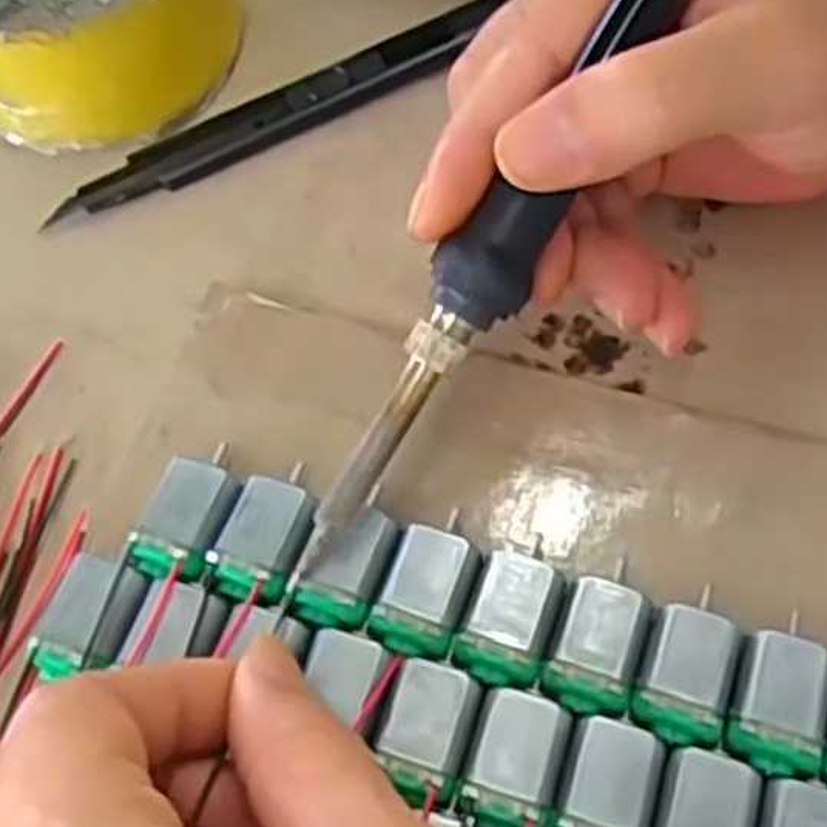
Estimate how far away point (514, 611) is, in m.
0.241
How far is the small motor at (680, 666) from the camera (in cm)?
24.2
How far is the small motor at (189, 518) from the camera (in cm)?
26.5
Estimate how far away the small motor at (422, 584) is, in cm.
25.3
